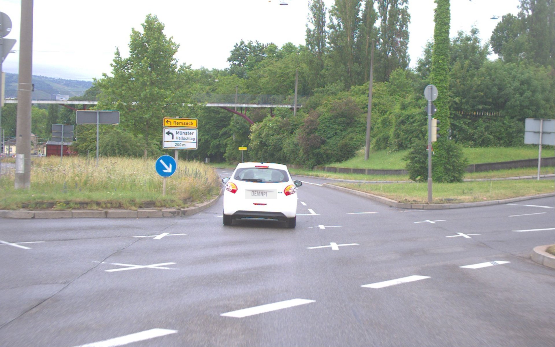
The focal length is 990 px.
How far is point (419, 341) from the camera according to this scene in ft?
28.5

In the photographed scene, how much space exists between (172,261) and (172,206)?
1058cm

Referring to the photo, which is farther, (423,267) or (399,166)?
(399,166)

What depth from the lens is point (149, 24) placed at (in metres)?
66.3

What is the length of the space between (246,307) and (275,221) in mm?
11677

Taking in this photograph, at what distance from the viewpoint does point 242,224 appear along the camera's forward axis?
23.4m

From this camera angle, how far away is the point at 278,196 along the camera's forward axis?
21508 mm

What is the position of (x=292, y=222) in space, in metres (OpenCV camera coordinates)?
(0.36, 1.16, 22.00)

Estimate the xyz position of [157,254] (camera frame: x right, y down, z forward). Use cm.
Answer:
(-187, 133, 1571)

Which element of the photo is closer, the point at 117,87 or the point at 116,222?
the point at 116,222

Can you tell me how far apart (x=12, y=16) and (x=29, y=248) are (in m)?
9.06

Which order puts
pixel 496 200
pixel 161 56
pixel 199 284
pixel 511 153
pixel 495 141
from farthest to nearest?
1. pixel 495 141
2. pixel 511 153
3. pixel 161 56
4. pixel 496 200
5. pixel 199 284

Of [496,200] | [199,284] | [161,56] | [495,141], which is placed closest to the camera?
[199,284]

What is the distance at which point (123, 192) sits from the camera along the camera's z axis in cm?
2670

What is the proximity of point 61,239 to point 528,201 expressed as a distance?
26918mm

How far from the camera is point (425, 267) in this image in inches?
605

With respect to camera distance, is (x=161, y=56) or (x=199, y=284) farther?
(x=161, y=56)

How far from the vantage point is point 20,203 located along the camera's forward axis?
21.5 m

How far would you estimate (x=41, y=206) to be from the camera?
2180 centimetres

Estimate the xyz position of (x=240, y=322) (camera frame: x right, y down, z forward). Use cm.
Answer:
(-33, 144, 940)

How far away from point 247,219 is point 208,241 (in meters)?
3.30

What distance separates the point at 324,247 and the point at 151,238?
10.7 feet

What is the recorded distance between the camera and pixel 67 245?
16221 millimetres
